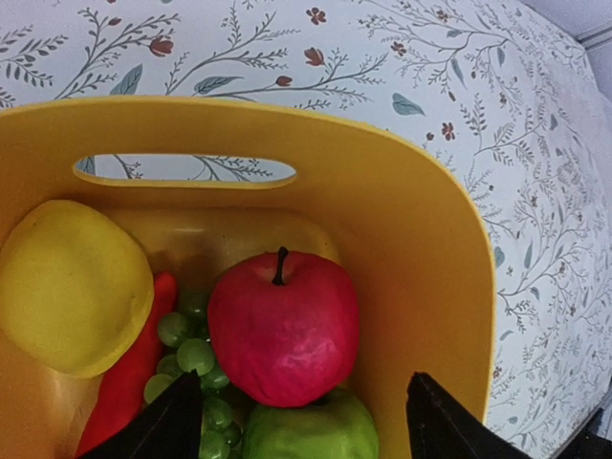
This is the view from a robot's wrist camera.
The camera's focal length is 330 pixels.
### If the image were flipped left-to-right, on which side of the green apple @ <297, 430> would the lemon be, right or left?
right

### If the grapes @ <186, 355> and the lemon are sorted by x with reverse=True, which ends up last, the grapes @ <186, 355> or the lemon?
the lemon

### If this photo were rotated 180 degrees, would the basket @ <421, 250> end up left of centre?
yes

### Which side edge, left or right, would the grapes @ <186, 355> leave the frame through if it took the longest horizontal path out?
right

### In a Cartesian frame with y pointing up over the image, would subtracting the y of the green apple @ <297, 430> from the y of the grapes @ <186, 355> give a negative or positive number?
positive

